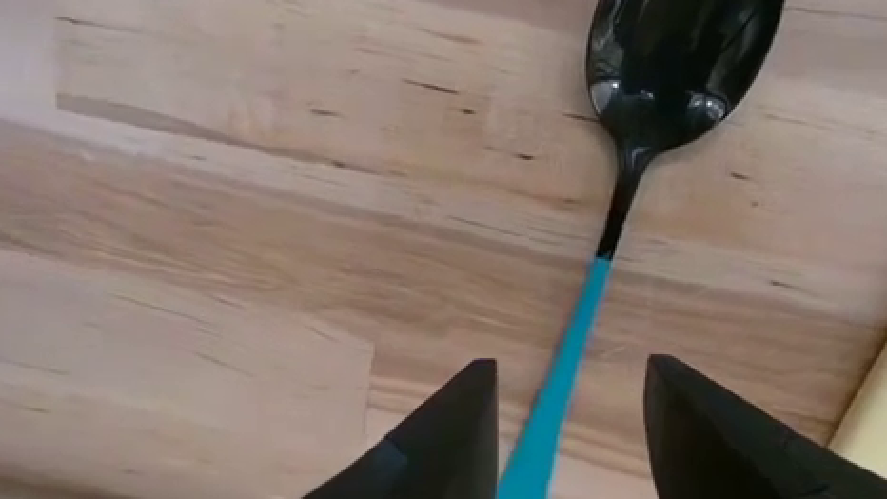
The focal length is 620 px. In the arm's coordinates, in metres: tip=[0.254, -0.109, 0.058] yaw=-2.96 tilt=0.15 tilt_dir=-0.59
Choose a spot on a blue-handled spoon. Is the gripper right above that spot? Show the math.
Blue-handled spoon: at (623, 199)
Spot straight below the gripper: (572, 280)
Error right in the image ≈ 0.014 m
Error up in the image ≈ 0.024 m
Image right, in the arm's axes = (cos(yaw), sin(yaw)) = (cos(-2.96), sin(-2.96)) = (-0.984, -0.181)
Image up, in the arm's axes = (-sin(yaw), cos(yaw)) = (0.181, -0.984)
Move = error right · image right + error up · image up = 0.014 · (-0.984, -0.181) + 0.024 · (0.181, -0.984) = (-0.009, -0.026) m
Target = tip + move = (0.254, -0.109) + (-0.009, -0.026) = (0.245, -0.135) m
Length of the move = √((-0.009)² + (-0.026)²) = 0.028 m
Lined up (within 0.02 m)? 0.028 ≥ 0.02, so no
